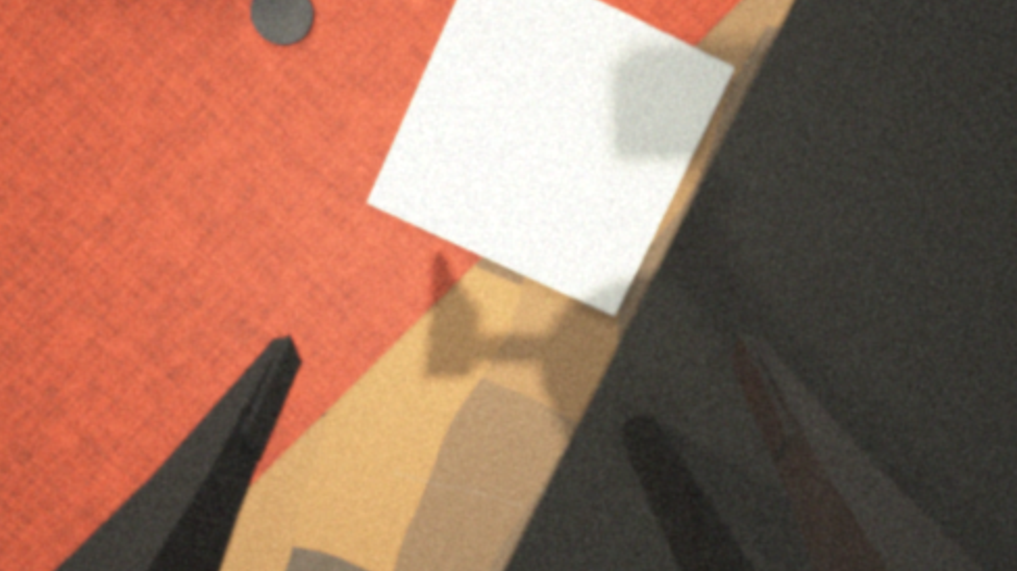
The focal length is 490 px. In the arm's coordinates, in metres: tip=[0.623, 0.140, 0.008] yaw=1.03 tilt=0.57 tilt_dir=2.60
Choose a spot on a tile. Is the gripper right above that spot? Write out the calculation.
Tile: at (549, 132)
Spot straight below the gripper: (514, 282)
Offset right in the image ≈ 0.013 m
Offset up in the image ≈ 0.058 m
Image right, in the arm's axes = (cos(yaw), sin(yaw)) = (cos(1.03), sin(1.03)) = (0.515, 0.857)
Image up, in the arm's axes = (-sin(yaw), cos(yaw)) = (-0.857, 0.515)
Move = offset right × image right + offset up × image up = 0.013 × (0.515, 0.857) + 0.058 × (-0.857, 0.515) = (-0.043, 0.041) m
New position = tip + move = (0.623, 0.140) + (-0.043, 0.041) = (0.580, 0.181) m
Distance to move = √((-0.043)² + 0.041²) = 0.059 m
Lined up (within 0.02 m)? 0.059 ≥ 0.02, so no
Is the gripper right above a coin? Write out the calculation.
Coin: at (282, 13)
Spot straight below the gripper: (514, 282)
Offset right in the image ≈ -0.086 m
Offset up in the image ≈ 0.101 m
Image right, in the arm's axes = (cos(yaw), sin(yaw)) = (cos(1.03), sin(1.03)) = (0.515, 0.857)
Image up, in the arm's axes = (-sin(yaw), cos(yaw)) = (-0.857, 0.515)
Move = offset right × image right + offset up × image up = -0.086 × (0.515, 0.857) + 0.101 × (-0.857, 0.515) = (-0.131, -0.022) m
New position = tip + move = (0.623, 0.140) + (-0.131, -0.022) = (0.492, 0.118) m
Distance to move = √((-0.131)² + (-0.022)²) = 0.133 m
Lined up (within 0.02 m)? 0.133 ≥ 0.02, so no
